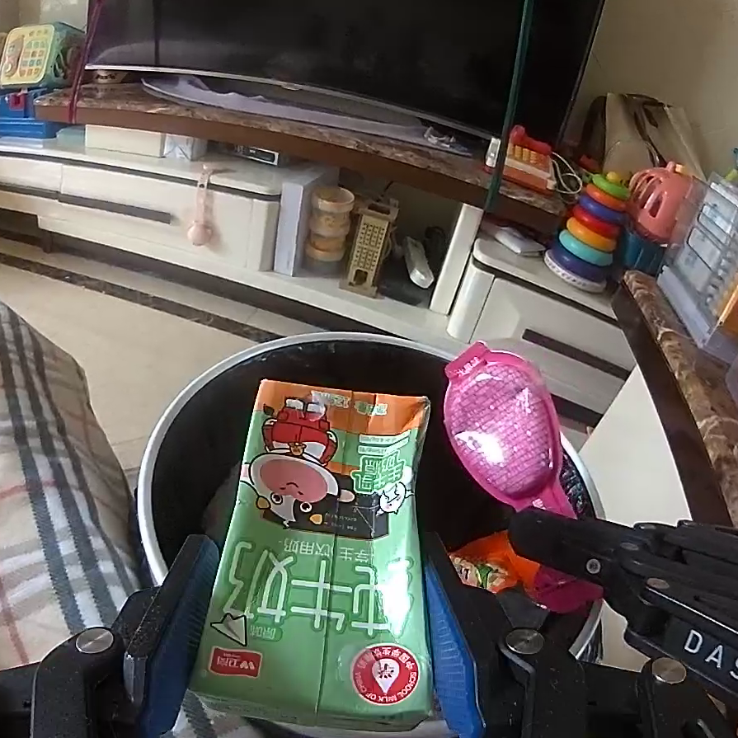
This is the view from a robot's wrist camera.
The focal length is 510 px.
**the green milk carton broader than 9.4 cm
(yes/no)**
no

